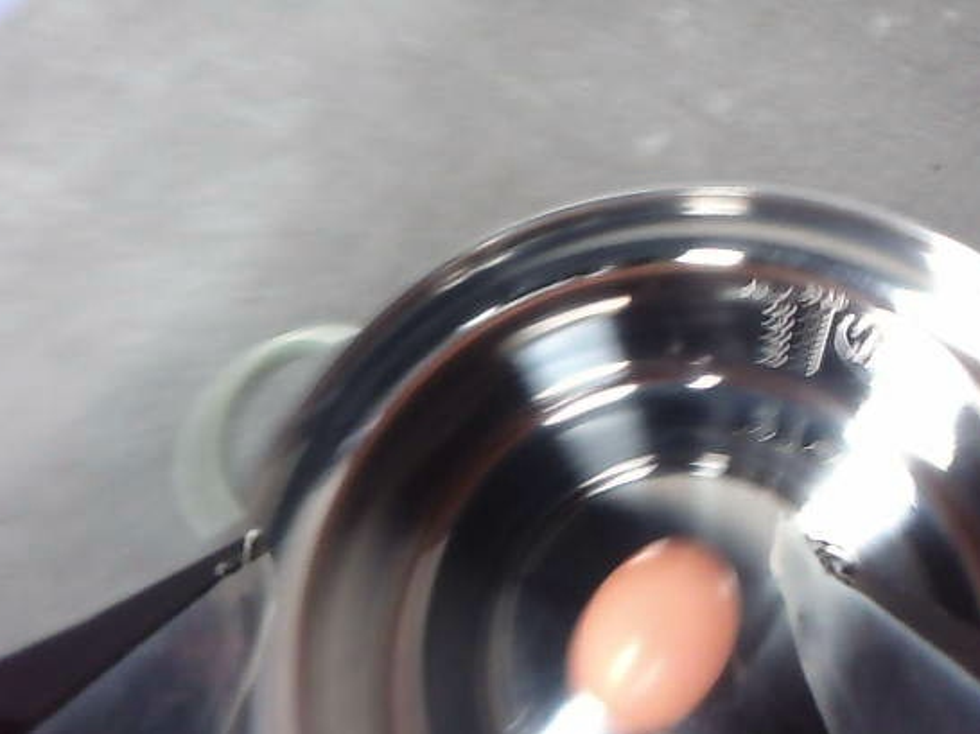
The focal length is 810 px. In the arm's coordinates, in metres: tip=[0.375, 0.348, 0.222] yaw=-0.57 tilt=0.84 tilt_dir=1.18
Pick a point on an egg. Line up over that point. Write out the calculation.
Egg: pixel (656, 630)
Spot straight below the gripper: (599, 656)
Error right in the picture: about 0.016 m
Error up in the picture: about 0.006 m
Picture right, in the arm's axes = (cos(yaw), sin(yaw)) = (cos(-0.57), sin(-0.57)) = (0.842, -0.540)
Picture up, in the arm's axes = (-sin(yaw), cos(yaw)) = (0.540, 0.842)
Move = error right * picture right + error up * picture up = 0.016 * (0.842, -0.540) + 0.006 * (0.540, 0.842) = (0.017, -0.004) m
New position = tip + move = (0.375, 0.348) + (0.017, -0.004) = (0.392, 0.344) m
Distance to move = sqrt(0.017^2 + (-0.004)^2) = 0.017 m
Lined up before the move (within 0.02 m)? 0.017 < 0.02, so yes
